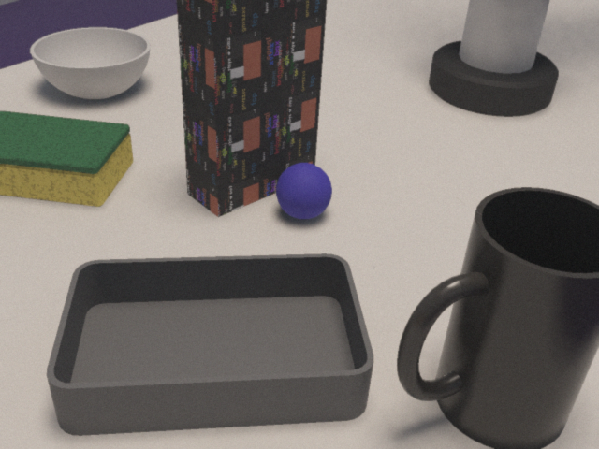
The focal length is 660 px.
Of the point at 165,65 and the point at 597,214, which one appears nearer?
the point at 597,214

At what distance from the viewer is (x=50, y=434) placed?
31.5 cm

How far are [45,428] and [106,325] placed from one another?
0.07 metres

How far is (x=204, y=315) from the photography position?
383 millimetres

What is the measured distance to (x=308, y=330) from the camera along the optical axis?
0.38 metres

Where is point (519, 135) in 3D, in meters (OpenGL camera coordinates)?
(0.201, 0.082, -0.604)

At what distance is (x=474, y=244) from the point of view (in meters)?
0.29

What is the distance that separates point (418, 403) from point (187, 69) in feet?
0.83

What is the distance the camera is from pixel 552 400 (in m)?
0.30

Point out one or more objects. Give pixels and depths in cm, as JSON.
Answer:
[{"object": "tray", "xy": [210, 340], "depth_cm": 36.7}, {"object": "ball", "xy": [303, 191], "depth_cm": 44.9}, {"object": "mug", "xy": [514, 320], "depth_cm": 27.8}, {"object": "bowl", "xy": [89, 54], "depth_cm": 66.3}]

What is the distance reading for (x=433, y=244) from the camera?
457 mm

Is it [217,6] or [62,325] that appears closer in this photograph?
[62,325]

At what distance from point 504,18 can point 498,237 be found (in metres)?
0.35

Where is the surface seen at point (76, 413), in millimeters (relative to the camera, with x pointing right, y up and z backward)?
(-103, -88, -306)

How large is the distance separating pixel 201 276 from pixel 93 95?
0.30 m

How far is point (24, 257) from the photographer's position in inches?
16.69

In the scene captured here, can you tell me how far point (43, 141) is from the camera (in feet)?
1.58

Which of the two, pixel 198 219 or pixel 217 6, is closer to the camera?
pixel 217 6
